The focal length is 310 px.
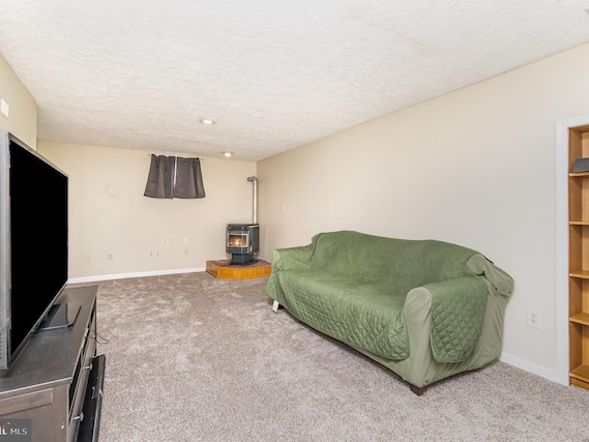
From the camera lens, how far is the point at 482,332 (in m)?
2.27

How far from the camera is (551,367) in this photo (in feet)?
7.10

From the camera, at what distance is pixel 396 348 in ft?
6.65

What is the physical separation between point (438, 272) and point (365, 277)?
741 millimetres

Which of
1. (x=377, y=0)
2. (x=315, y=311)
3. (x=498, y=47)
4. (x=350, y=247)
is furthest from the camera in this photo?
(x=350, y=247)

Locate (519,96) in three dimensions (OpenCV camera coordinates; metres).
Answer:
(1.64, -0.91, 2.32)

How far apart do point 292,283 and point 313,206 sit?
170 centimetres

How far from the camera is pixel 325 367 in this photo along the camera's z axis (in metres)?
2.29

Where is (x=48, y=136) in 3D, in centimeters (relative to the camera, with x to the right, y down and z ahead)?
(-339, -117, 428)

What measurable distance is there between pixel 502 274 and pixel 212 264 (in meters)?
4.36

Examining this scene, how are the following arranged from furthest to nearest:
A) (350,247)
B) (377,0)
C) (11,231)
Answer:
(350,247) → (377,0) → (11,231)

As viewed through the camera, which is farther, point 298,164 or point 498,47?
point 298,164

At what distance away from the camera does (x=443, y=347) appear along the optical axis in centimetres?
200

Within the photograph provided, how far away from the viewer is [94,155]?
489 cm

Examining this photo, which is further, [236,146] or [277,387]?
[236,146]

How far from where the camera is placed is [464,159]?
267 centimetres

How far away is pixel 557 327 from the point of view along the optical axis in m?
2.13

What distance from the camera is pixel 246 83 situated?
255 centimetres

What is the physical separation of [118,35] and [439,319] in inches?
103

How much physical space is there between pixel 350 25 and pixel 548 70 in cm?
148

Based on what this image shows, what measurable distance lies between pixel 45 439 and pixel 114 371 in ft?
4.18

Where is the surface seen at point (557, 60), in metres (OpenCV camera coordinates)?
(1.76, -1.08, 2.13)

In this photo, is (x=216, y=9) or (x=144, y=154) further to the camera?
(x=144, y=154)
